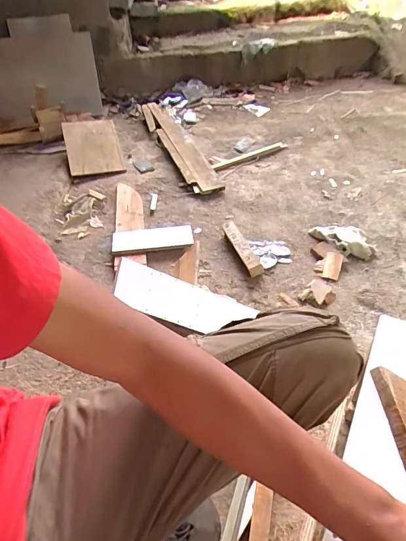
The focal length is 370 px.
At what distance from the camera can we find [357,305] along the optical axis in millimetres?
1043

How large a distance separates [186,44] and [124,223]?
5.537 ft

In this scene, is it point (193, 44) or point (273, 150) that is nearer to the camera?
point (273, 150)

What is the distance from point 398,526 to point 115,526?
25.3 cm

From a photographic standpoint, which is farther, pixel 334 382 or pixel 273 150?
pixel 273 150

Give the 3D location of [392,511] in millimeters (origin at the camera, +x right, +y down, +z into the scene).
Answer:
(157, 199, 308)

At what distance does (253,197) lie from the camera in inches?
57.23

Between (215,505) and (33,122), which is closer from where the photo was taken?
(215,505)

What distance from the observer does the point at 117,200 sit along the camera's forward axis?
1.496 m

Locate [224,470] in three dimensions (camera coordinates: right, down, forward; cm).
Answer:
(2.3, 20.9, 39.0)

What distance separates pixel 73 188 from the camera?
1.584 metres

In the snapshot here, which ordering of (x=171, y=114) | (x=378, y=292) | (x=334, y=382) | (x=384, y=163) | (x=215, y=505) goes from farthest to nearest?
(x=171, y=114), (x=384, y=163), (x=378, y=292), (x=215, y=505), (x=334, y=382)

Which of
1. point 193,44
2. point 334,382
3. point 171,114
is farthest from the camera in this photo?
point 193,44

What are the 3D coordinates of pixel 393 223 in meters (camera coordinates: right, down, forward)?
(0.661, -0.162, 1.292)

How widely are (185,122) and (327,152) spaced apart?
0.797 meters

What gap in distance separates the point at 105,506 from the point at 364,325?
0.828 metres

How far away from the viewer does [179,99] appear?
87.91 inches

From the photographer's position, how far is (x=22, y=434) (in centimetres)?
38.4

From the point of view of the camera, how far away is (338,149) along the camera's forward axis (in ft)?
5.705

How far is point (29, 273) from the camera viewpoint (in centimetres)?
26.5

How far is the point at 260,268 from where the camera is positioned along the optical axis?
3.786 ft

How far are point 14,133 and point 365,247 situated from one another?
66.93 inches

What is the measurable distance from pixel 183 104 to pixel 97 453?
2.214m
